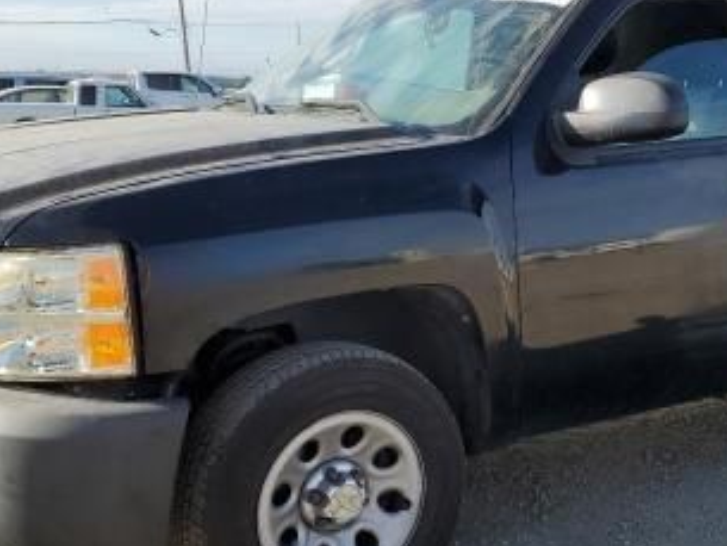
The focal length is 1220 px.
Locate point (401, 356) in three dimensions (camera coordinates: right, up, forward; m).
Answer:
(0.12, -0.25, 3.69)

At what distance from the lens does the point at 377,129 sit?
3.74 metres

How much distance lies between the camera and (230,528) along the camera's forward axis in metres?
3.16

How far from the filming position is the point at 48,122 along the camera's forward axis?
4.49 metres

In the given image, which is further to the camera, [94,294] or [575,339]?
[575,339]

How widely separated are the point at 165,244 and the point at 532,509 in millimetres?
1933

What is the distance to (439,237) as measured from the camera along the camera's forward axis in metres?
3.44

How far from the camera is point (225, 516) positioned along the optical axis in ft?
10.3

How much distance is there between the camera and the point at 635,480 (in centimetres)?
464

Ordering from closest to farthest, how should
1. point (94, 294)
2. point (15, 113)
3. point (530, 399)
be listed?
point (94, 294) < point (530, 399) < point (15, 113)

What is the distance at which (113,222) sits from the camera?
9.93ft

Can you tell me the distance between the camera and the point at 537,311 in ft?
12.1

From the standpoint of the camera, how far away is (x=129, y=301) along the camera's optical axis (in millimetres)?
3018

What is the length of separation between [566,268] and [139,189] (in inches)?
52.2

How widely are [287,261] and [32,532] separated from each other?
2.98 ft

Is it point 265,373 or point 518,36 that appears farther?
point 518,36

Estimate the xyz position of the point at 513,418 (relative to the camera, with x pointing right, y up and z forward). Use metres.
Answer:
(0.47, -0.46, 3.78)

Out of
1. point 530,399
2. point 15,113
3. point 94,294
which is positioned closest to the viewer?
point 94,294

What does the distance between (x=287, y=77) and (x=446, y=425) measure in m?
1.83

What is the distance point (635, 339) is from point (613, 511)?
30.8 inches

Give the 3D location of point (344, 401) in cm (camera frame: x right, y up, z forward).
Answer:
(-5, -34, 327)

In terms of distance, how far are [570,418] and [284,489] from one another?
106 centimetres

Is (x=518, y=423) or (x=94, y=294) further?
(x=518, y=423)
